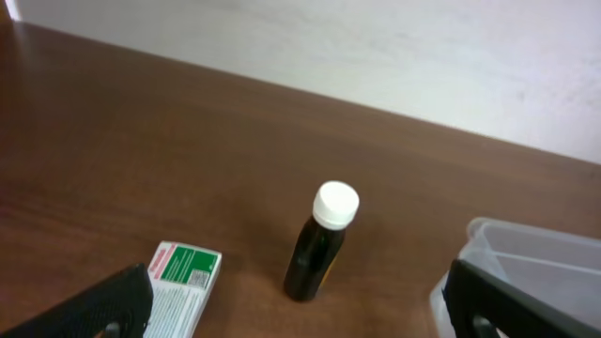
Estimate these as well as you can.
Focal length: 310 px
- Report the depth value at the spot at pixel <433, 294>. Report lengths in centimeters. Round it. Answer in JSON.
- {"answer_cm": 30}
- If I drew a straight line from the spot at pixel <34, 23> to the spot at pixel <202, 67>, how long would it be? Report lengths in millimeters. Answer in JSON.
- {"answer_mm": 312}
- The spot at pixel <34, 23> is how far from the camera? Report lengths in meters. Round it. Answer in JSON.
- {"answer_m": 0.56}
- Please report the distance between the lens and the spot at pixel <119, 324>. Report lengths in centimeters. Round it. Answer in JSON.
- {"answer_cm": 8}
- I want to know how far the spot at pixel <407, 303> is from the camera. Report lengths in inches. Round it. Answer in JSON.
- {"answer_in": 11}
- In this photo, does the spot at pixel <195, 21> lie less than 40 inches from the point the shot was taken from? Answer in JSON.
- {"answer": true}
